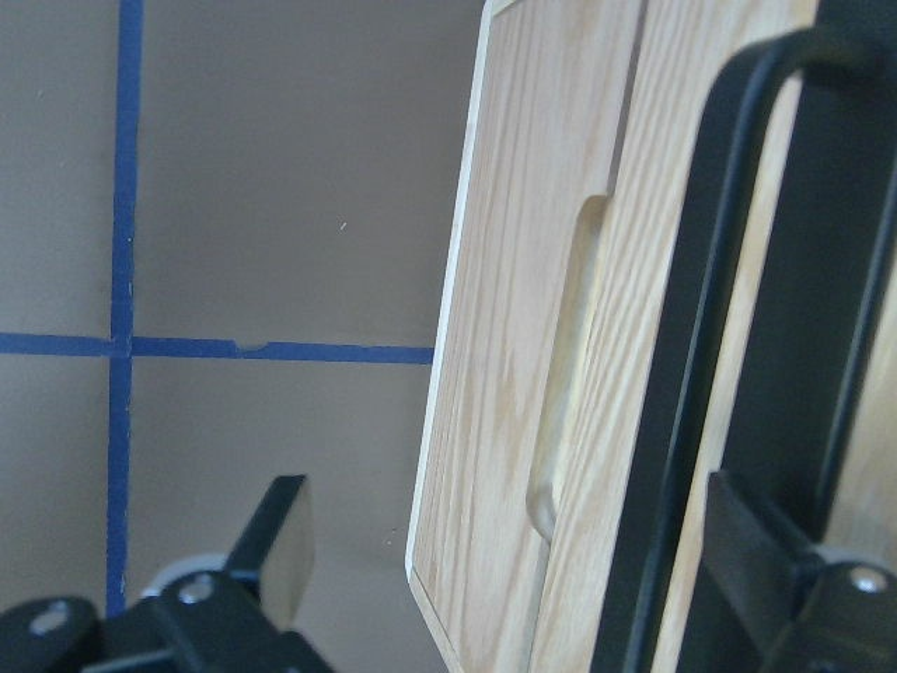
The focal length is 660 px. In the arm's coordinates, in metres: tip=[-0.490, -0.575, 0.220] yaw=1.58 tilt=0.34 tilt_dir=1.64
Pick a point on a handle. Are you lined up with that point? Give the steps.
Handle: pixel (830, 59)
Going straight down, the gripper lands at: (356, 337)
Gap right in the image: about 0.055 m
Gap up in the image: about 0.095 m
Image right, in the arm's axes = (cos(yaw), sin(yaw)) = (cos(1.58), sin(1.58)) = (-0.009, 1.000)
Image up, in the arm's axes = (-sin(yaw), cos(yaw)) = (-1.000, -0.009)
Move = gap right * image right + gap up * image up = 0.055 * (-0.009, 1.000) + 0.095 * (-1.000, -0.009) = (-0.095, 0.054) m
New position = tip + move = (-0.490, -0.575) + (-0.095, 0.054) = (-0.585, -0.521) m
Length of the move = sqrt((-0.095)^2 + 0.054^2) = 0.109 m
Lined up (within 0.02 m)? 0.109 >= 0.02, so no
